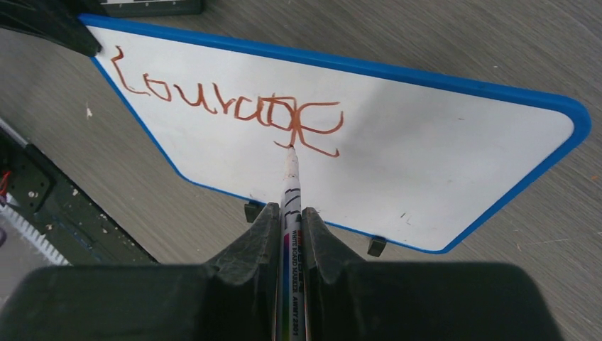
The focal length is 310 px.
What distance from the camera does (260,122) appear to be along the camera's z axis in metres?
0.218

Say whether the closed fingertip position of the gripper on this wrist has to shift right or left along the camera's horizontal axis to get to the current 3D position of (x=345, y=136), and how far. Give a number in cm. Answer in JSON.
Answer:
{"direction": "right", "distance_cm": 3.4}

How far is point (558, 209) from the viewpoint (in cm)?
29.7

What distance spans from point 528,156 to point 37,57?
562 mm

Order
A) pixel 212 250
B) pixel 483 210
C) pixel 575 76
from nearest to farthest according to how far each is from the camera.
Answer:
pixel 483 210, pixel 575 76, pixel 212 250

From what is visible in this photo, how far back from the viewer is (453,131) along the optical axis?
0.166 metres

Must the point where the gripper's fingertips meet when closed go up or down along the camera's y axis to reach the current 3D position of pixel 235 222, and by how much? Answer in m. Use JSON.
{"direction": "down", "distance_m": 0.042}

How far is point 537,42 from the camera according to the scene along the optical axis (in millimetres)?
279

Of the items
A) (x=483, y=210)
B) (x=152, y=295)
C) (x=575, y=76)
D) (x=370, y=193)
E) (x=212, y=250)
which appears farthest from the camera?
(x=212, y=250)

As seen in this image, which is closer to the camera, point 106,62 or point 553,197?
point 106,62

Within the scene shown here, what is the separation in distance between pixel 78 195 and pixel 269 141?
0.361 metres

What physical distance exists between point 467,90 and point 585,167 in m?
0.241

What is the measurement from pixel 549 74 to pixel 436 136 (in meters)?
0.203

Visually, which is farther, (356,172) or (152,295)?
(356,172)

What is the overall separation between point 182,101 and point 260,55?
0.291ft

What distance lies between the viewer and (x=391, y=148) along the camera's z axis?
19.5 cm

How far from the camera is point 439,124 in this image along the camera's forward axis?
0.165 m

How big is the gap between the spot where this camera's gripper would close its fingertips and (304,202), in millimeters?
153

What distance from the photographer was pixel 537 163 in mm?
163

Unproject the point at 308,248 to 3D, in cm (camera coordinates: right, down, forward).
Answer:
(0.3, 2.2, 9.4)

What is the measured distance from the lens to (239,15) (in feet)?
1.119

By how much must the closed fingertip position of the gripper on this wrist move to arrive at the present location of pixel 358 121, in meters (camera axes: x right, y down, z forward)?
(0.040, -0.050, 0.035)

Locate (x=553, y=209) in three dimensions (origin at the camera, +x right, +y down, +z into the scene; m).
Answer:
(0.251, 0.035, 0.298)

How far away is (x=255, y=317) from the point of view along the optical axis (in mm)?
61

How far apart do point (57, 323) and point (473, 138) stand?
0.182 metres

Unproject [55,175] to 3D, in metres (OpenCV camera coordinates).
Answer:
(-0.351, 0.001, 0.440)

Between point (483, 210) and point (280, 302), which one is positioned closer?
point (280, 302)
